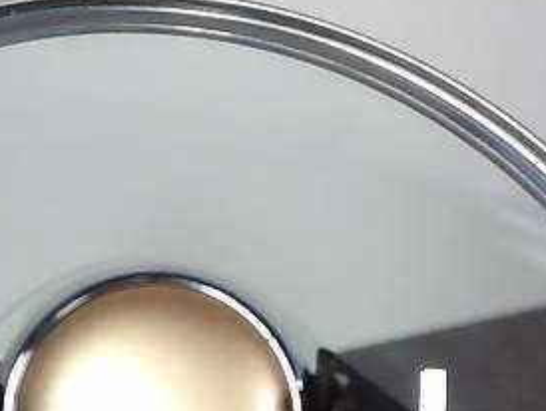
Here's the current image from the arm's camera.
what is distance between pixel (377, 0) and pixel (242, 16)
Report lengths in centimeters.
59.2 cm
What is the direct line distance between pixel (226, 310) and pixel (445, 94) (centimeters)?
9.5 cm
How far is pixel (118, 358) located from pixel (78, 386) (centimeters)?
0.6 cm
